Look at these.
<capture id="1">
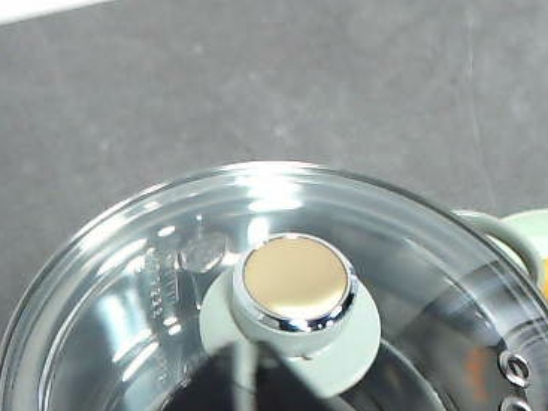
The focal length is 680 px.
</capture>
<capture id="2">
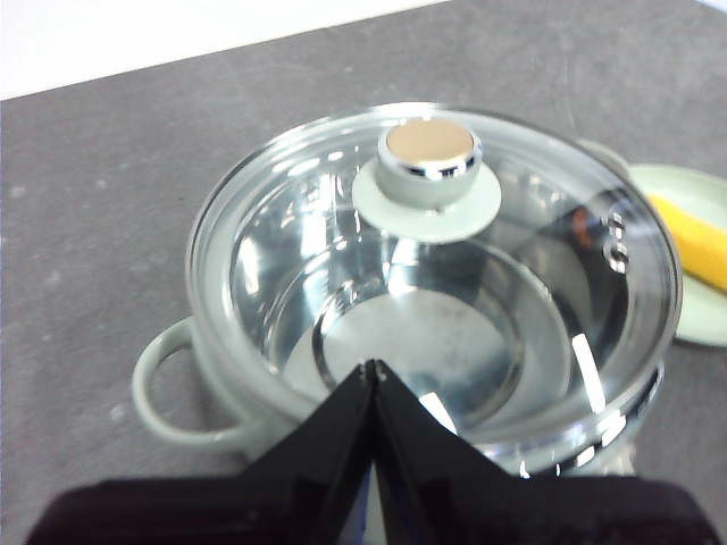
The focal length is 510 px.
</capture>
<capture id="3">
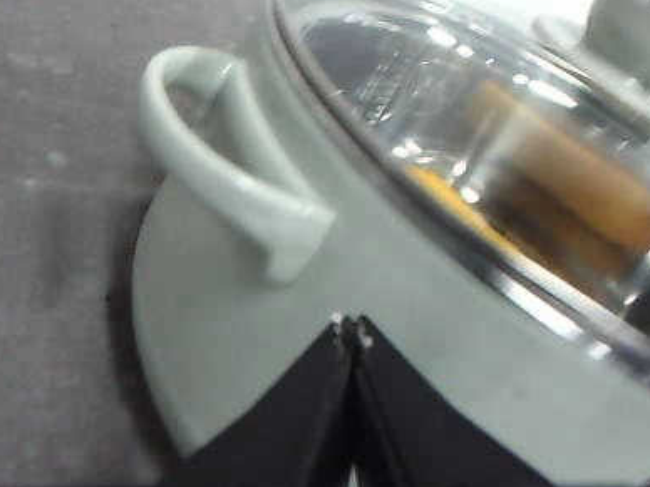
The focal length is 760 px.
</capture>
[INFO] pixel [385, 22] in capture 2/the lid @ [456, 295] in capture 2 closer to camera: the lid @ [456, 295] in capture 2
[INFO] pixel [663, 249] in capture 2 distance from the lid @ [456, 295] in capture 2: 136 mm
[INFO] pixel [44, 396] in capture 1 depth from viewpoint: 280 mm
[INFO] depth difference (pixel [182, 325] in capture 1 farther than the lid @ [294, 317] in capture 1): 127 mm
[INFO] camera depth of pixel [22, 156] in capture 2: 554 mm
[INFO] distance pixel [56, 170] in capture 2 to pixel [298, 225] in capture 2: 356 mm
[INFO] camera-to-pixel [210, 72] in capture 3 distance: 220 mm
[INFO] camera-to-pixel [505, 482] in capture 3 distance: 80 mm
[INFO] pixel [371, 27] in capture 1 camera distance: 744 mm
